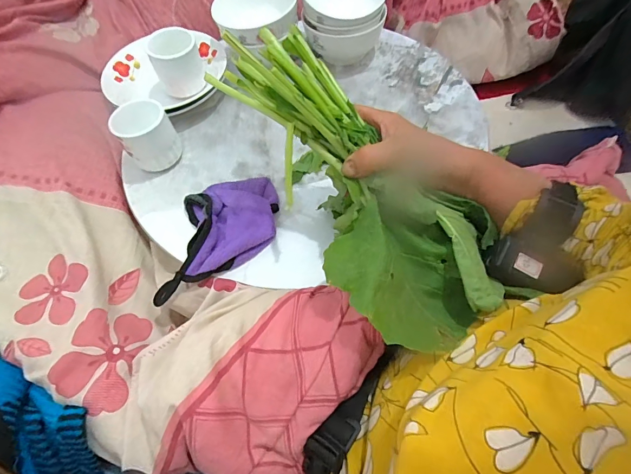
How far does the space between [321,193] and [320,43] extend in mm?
241

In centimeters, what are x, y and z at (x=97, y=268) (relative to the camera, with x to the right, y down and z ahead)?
(-24.3, 3.5, 40.1)

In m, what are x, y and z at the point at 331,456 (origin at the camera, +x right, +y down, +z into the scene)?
(0.013, 0.179, 0.293)

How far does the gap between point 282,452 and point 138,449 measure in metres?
0.128

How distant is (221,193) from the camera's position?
0.428m

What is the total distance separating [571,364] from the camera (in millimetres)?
188

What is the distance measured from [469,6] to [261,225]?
1.903 ft

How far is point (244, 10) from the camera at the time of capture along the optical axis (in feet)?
1.917

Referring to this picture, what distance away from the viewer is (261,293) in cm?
37.1

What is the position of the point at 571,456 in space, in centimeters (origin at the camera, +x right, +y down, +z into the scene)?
(10.9, 9.3, 15.3)

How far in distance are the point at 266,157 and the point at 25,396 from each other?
0.363 m

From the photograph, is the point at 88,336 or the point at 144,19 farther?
the point at 144,19

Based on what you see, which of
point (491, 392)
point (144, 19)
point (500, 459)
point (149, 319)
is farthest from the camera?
point (144, 19)

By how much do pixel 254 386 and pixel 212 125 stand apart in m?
0.367

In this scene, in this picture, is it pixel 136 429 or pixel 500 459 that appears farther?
pixel 136 429

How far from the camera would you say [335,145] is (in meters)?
0.325

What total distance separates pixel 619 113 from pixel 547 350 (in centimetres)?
66.7

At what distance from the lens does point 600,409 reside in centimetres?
15.9

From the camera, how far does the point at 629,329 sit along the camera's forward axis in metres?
0.195

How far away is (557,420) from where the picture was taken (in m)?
0.169

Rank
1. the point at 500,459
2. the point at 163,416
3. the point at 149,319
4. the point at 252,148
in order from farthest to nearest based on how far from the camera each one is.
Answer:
1. the point at 252,148
2. the point at 149,319
3. the point at 163,416
4. the point at 500,459

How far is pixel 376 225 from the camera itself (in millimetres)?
313
